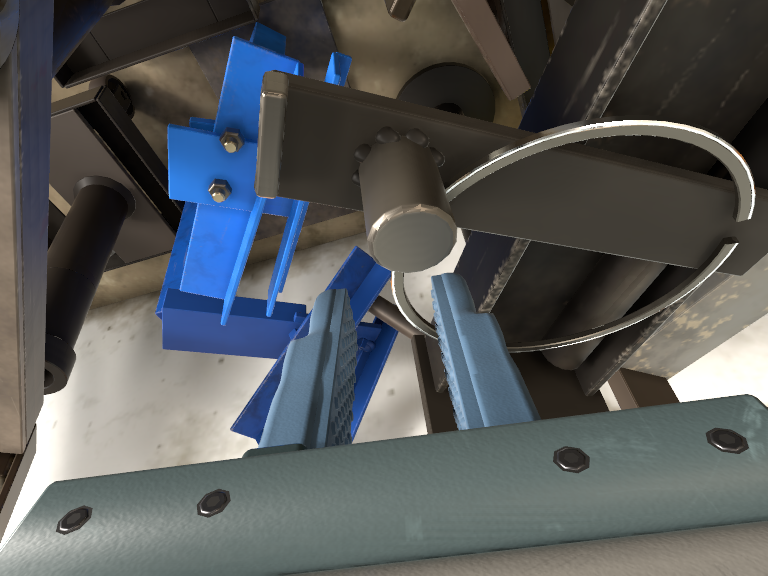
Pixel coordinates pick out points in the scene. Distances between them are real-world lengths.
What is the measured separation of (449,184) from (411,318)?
6.8 cm

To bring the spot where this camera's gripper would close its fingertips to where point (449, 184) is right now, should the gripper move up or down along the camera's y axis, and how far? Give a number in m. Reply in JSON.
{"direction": "up", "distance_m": 0.036}

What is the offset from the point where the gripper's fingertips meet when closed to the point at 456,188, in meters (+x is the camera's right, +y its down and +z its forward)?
(0.018, -0.035, -0.024)

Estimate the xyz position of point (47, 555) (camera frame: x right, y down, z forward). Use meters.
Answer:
(-0.045, 0.036, 0.066)

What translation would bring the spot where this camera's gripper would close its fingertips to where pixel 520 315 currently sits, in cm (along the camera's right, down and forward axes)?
(6.9, 0.8, 9.6)

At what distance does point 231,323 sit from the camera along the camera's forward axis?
0.550m

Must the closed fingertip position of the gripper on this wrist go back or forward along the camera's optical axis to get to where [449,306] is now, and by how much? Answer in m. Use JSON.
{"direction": "back", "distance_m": 0.026}

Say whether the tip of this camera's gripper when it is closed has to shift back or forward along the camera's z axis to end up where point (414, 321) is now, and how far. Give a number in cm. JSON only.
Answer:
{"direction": "forward", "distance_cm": 3.2}

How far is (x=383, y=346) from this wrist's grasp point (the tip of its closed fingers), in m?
0.430

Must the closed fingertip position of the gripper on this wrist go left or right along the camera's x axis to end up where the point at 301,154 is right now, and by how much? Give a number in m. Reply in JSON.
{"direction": "left", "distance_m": 0.025}

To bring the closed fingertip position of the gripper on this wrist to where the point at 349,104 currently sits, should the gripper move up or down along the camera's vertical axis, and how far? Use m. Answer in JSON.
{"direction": "up", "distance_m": 0.053}

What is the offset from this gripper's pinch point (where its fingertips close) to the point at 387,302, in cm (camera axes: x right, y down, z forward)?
(0.1, 1.0, 39.5)

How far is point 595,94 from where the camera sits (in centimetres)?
14.0

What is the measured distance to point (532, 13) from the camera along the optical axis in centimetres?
59.3

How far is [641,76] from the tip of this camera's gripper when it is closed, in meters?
0.116

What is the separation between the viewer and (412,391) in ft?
2.163

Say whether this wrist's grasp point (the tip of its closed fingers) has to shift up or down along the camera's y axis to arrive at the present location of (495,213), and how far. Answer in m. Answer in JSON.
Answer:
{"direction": "up", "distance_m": 0.030}

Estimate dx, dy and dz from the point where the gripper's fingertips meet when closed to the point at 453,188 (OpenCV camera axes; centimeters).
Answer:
(1.7, -3.5, -2.4)
